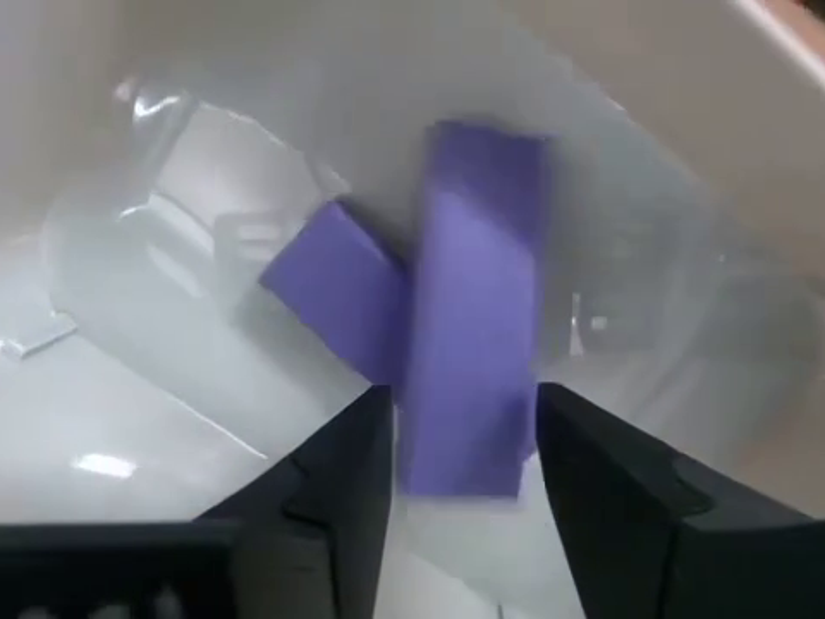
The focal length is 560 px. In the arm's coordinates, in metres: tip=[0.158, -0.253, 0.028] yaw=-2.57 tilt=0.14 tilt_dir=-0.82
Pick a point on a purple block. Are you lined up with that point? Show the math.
Purple block: pixel (470, 384)
Where the gripper would land: (471, 405)
Error right in the image ≈ 0.000 m
Error up in the image ≈ 0.004 m
Image right, in the arm's axes = (cos(yaw), sin(yaw)) = (cos(-2.57), sin(-2.57)) = (-0.841, -0.541)
Image up, in the arm's axes = (-sin(yaw), cos(yaw)) = (0.541, -0.841)
Move = error right × image right + error up × image up = 0.000 × (-0.841, -0.541) + 0.004 × (0.541, -0.841) = (0.002, -0.003) m
New position = tip + move = (0.158, -0.253) + (0.002, -0.003) = (0.160, -0.256) m
Distance to move = √(0.002² + (-0.003)²) = 0.004 m
Lined up (within 0.02 m)? 0.004 < 0.02, so yes
